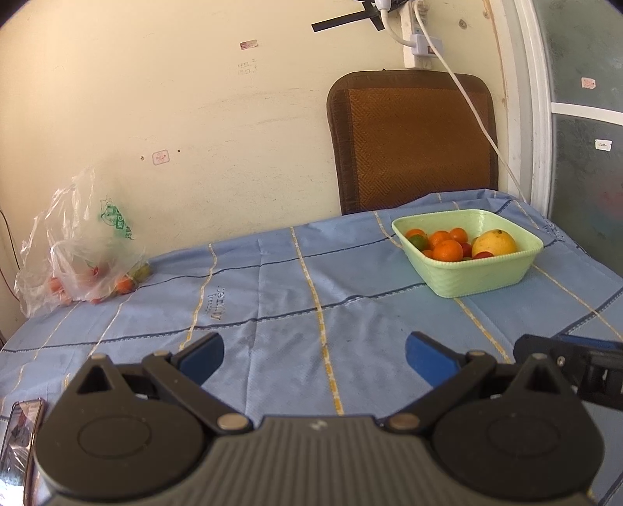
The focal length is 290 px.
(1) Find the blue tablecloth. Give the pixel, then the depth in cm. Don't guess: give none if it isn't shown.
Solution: (x=273, y=296), 36.9 cm
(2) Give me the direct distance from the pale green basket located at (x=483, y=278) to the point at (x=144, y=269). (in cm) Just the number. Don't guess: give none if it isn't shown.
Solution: 56.2
